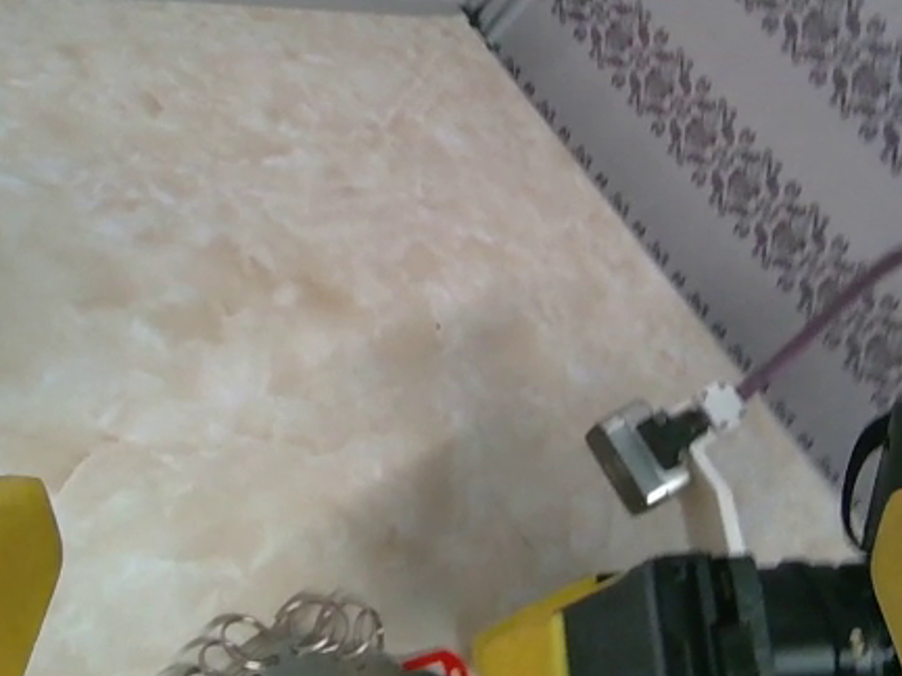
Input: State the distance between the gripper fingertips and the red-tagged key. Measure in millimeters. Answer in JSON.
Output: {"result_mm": 280}
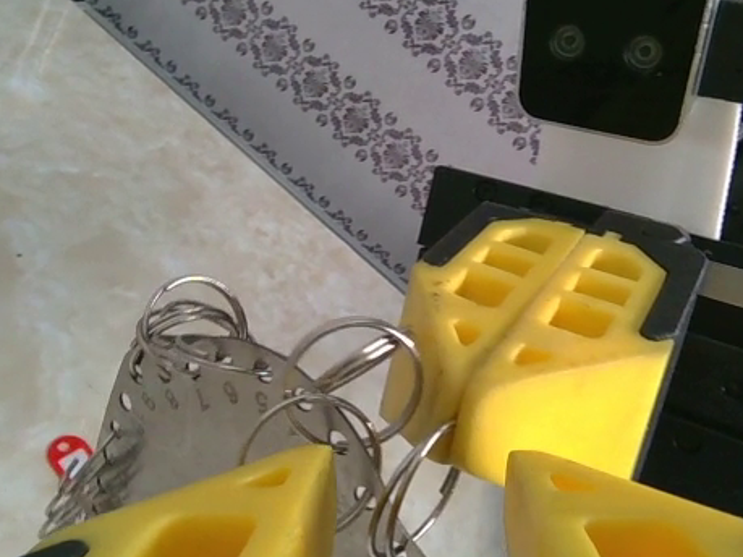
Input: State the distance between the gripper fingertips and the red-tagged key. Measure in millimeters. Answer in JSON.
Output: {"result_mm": 338}
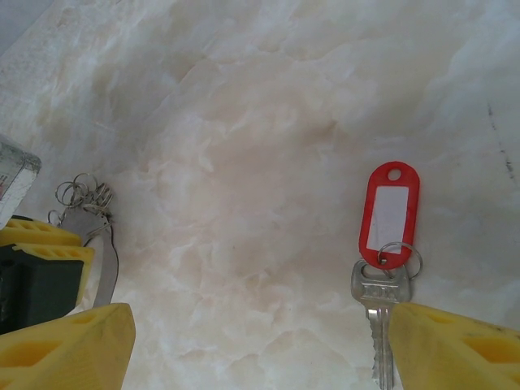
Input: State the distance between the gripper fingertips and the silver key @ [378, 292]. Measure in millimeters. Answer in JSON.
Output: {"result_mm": 68}
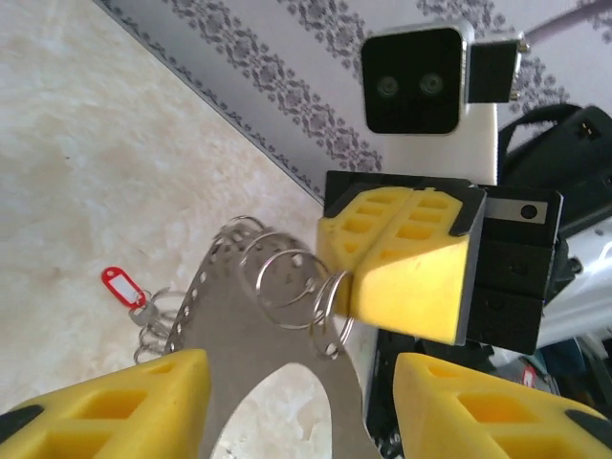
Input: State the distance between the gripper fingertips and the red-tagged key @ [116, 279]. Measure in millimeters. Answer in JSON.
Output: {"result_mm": 313}
